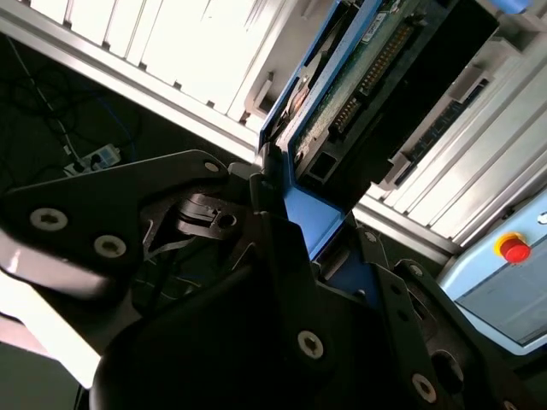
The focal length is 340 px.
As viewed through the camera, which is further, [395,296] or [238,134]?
[238,134]

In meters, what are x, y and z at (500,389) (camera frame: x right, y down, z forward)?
(0.057, 0.046, 0.084)

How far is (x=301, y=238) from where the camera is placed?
0.095 m

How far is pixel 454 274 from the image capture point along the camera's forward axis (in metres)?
0.446

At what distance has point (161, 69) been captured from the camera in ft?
1.170

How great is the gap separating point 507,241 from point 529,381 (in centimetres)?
209.6

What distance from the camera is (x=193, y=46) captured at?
345 millimetres

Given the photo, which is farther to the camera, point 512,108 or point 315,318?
point 512,108

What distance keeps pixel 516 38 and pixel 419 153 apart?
5.16 inches

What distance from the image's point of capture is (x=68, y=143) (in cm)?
128.4

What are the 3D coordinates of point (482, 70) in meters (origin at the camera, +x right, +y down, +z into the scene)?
(0.204, -0.129, 0.324)

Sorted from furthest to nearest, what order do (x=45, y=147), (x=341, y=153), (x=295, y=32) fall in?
(x=45, y=147) → (x=295, y=32) → (x=341, y=153)

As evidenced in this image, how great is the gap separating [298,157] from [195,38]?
263 millimetres

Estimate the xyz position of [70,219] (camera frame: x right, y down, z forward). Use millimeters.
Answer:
(-42, 3, 69)

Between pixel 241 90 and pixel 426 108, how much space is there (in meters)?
0.283

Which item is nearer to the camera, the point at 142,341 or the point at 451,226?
the point at 142,341

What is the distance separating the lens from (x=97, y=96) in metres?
1.200

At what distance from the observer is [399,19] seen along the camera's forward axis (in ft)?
0.353

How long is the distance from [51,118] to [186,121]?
1140mm

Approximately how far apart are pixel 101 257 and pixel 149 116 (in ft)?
4.221

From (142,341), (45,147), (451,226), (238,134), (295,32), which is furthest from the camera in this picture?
(45,147)

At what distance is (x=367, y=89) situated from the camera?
0.116 meters

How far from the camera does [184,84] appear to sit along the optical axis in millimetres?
364
